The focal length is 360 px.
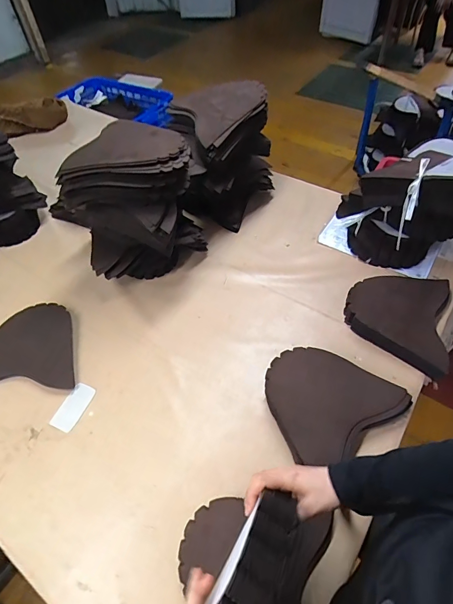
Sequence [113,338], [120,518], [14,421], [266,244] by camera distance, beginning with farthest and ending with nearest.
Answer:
[266,244] > [113,338] > [14,421] > [120,518]

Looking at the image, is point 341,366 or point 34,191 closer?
point 341,366

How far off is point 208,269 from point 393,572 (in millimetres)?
724

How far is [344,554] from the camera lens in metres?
0.580

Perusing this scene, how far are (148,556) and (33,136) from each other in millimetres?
1438

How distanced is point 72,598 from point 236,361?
1.580ft

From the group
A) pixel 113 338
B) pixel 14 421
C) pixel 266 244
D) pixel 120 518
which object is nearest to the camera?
pixel 120 518

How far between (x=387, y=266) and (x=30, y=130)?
1363mm

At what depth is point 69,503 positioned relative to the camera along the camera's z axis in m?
0.645

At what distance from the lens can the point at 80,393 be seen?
2.516 feet

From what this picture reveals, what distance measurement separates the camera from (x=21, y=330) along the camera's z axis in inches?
33.90

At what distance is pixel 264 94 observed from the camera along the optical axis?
0.902m

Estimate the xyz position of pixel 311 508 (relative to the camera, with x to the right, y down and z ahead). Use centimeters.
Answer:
(10.6, 25.7, 45.4)

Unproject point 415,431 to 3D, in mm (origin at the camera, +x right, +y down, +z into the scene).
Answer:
(758, 518, 1463)

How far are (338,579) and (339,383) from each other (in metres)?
0.303

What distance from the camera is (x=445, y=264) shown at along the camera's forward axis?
92.7 cm

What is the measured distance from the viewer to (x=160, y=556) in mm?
593

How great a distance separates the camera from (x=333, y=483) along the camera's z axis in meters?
0.469

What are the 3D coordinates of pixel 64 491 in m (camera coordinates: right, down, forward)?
(-0.293, 0.341, 0.658)

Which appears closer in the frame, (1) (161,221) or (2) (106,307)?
(1) (161,221)

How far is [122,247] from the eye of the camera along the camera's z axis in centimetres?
86.8

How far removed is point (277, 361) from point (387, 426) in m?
0.237

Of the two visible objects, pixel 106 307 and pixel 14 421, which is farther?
pixel 106 307
